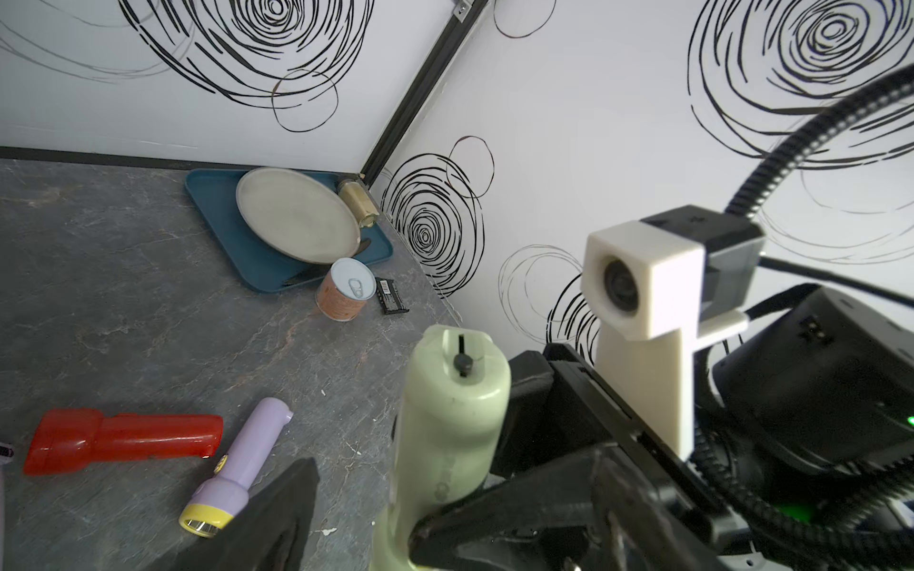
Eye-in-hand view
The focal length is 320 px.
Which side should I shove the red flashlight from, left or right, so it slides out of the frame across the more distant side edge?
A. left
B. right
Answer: A. left
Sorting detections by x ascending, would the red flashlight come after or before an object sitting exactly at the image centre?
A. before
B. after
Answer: A. before
